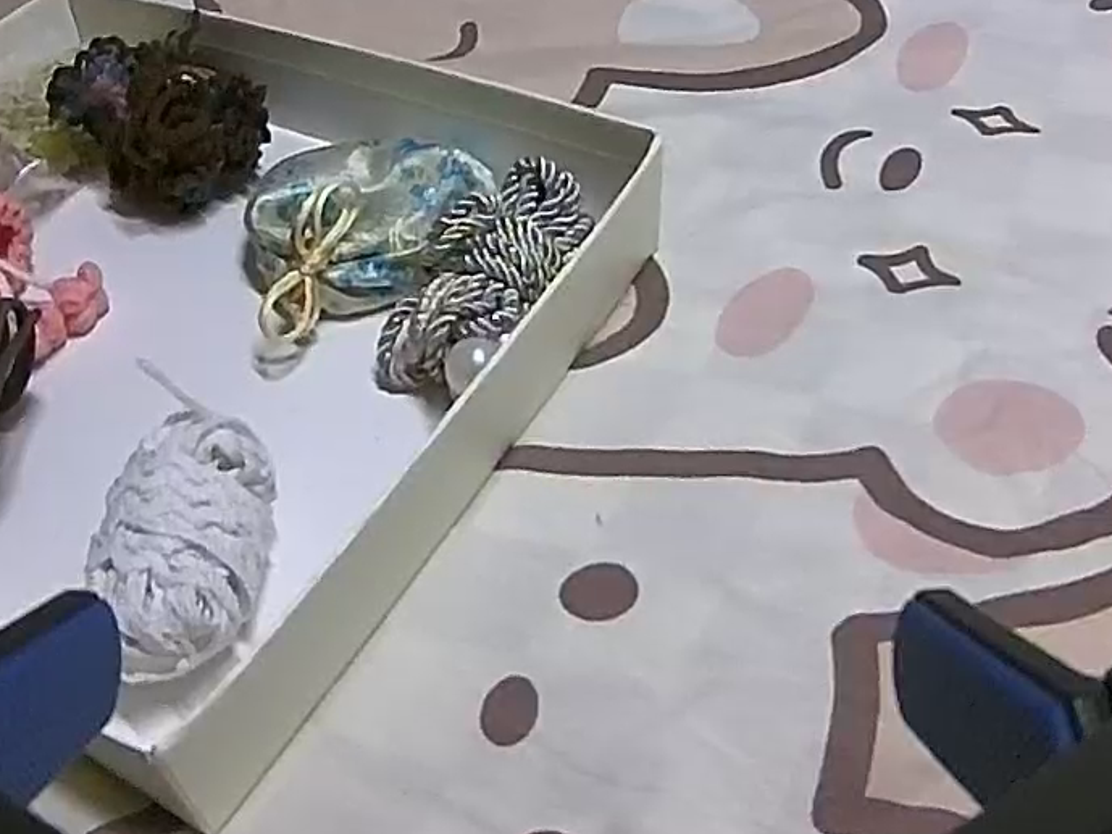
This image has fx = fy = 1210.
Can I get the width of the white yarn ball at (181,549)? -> About 1.9 inches.
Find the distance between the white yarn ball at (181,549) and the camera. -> About 12.1 inches.
